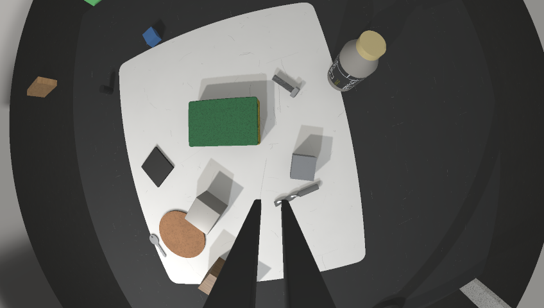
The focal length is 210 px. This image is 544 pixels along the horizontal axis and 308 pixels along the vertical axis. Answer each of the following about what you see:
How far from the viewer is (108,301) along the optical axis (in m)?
1.407

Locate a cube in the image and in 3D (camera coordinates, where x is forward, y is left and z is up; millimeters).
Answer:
(205, 212), at (284, 97, -85)

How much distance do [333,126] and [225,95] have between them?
0.577 ft

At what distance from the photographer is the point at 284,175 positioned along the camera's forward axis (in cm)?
31.7

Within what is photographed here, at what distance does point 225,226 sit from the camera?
330 millimetres

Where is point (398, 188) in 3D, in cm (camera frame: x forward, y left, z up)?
(30.7, -21.7, -6.0)

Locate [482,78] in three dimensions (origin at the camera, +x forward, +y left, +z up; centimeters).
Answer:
(27.3, -48.3, 17.3)

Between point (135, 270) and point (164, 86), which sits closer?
point (164, 86)

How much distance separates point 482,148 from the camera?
28.6cm

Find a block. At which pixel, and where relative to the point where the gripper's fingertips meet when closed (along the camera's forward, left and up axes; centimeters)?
(303, 167), offset (18.4, -4.3, 0.6)

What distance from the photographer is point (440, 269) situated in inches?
12.29

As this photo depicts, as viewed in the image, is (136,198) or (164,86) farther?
(136,198)

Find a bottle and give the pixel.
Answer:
(356,61)

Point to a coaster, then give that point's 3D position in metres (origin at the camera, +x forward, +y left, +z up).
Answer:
(181, 235), at (0.333, 0.166, -0.148)

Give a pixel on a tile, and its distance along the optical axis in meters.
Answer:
(157, 167), 0.325 meters

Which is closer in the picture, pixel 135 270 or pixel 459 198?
pixel 459 198

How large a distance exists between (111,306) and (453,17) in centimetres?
330.6

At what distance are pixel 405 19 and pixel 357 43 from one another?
0.805ft

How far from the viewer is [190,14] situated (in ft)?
1.004

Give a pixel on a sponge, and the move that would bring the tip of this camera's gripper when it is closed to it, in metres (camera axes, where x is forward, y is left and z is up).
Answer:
(224, 122), offset (0.187, 0.066, 0.069)

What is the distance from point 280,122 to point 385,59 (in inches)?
8.41

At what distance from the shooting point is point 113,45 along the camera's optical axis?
12.60 inches

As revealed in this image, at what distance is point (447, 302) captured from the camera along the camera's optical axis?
1.162 metres
